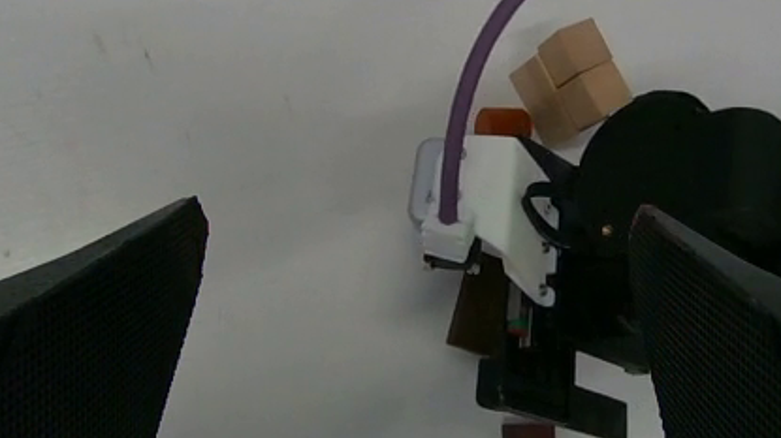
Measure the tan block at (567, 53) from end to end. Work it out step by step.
Physical size ≈ 3.9 cm
Endpoints: (545, 65), (600, 37)
Size in the image = √((600 - 545)² + (65 - 37)²) = 62 px
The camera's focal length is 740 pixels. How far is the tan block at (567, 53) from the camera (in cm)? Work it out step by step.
Depth = focal length · physical size / size in the image = 740 · 3.9 / 62 = 46.5 cm
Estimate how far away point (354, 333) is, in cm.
43.7
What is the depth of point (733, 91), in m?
0.600
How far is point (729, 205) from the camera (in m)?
0.223
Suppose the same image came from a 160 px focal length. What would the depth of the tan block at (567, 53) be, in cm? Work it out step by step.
Depth = focal length · physical size / size in the image = 160 · 3.9 / 62 = 10.1 cm
